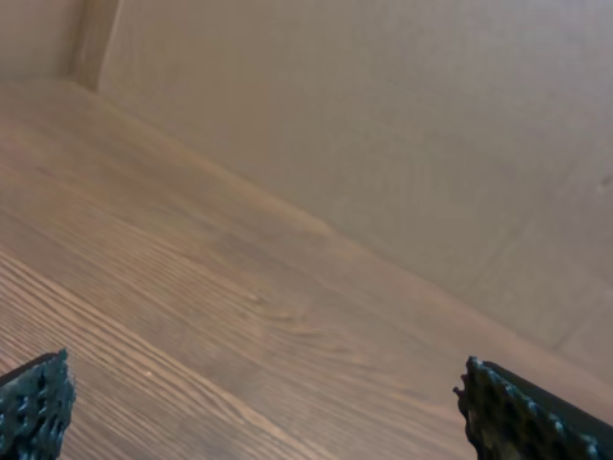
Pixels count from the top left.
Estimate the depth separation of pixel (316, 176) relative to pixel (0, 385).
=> About 55.1 cm
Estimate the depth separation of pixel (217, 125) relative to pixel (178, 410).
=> About 35.9 cm
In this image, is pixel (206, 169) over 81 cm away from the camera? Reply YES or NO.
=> NO
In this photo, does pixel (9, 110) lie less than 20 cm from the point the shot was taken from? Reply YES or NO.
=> NO
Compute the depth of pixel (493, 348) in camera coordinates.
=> About 54.7 cm
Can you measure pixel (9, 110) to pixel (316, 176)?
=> About 41.5 cm
